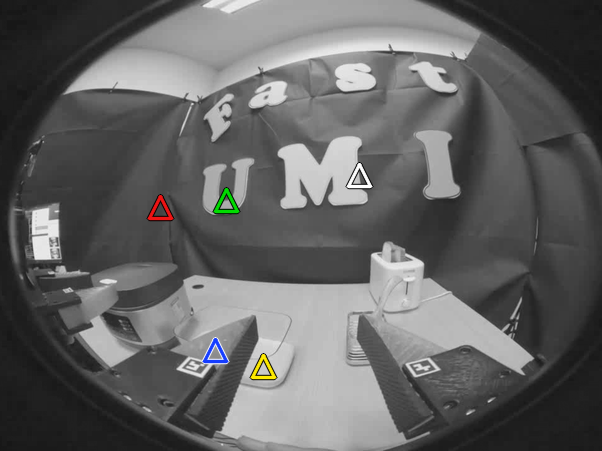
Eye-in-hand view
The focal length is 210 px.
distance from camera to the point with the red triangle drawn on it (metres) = 0.821
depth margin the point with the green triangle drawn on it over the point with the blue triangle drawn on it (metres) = 0.591
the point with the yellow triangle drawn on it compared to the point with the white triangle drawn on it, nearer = point with the yellow triangle drawn on it
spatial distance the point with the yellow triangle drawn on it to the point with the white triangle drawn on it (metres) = 0.525
